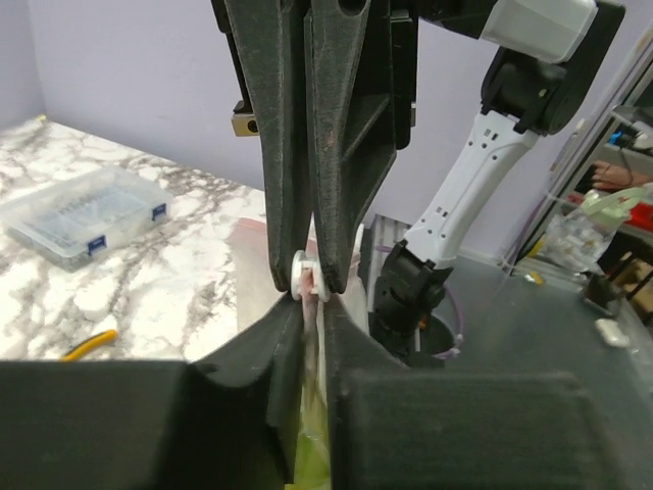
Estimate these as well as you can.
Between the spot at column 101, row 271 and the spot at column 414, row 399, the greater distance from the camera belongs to the spot at column 101, row 271.
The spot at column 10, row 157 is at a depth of 0.693 m.
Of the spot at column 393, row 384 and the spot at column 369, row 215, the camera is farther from the spot at column 369, row 215.
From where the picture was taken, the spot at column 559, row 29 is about 0.336 m away.
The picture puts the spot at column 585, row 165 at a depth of 0.705 m.
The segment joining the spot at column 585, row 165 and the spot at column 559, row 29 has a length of 0.452 m.
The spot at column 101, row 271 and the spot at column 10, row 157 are 0.339 m apart.
